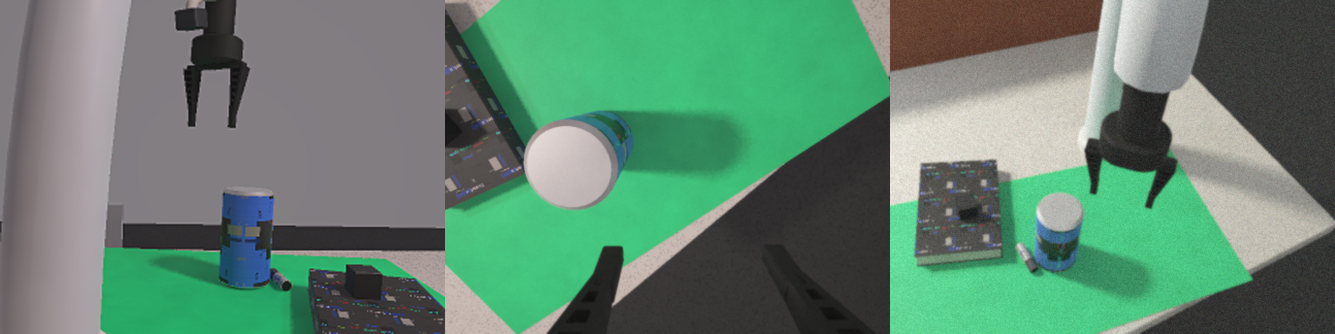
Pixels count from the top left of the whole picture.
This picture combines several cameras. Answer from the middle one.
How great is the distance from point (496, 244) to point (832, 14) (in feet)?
1.479

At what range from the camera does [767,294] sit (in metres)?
1.369

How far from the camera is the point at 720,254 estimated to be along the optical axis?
4.303 ft

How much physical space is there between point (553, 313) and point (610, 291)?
33.5 cm

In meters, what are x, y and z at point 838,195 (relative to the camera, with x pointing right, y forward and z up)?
(0.749, 1.254, -0.127)

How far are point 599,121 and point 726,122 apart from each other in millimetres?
148

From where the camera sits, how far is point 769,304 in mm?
1382

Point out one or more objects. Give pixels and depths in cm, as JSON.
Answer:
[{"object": "can", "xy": [578, 158], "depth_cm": 19.8}]

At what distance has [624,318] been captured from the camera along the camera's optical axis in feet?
4.547

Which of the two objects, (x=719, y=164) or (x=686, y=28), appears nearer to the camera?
(x=686, y=28)

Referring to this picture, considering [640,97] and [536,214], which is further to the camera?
[536,214]

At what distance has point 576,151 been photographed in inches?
7.74

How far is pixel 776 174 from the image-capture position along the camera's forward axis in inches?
48.18

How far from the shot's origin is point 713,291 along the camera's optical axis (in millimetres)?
1359

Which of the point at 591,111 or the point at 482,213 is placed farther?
the point at 482,213

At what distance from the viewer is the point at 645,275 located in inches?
14.25

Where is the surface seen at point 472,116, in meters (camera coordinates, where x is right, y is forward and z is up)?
(-0.191, 0.282, 0.049)

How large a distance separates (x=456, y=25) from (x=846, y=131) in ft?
4.282
